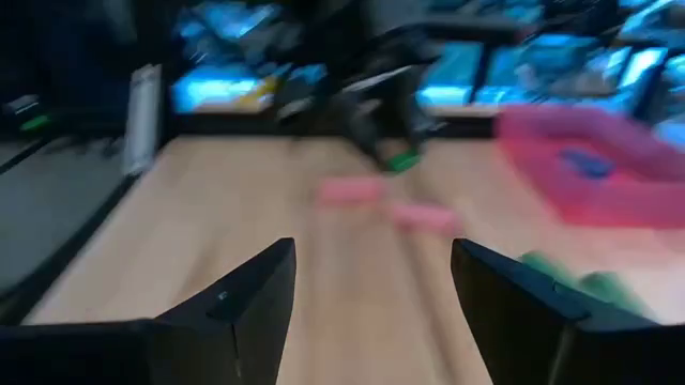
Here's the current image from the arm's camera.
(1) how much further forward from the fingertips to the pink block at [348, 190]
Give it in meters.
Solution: about 0.329 meters
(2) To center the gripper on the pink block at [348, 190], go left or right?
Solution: left
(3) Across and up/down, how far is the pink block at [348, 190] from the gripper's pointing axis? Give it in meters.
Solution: left by 0.013 meters, down by 0.101 meters
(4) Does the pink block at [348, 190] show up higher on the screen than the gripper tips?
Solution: yes
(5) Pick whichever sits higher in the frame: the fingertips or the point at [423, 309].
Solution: the fingertips
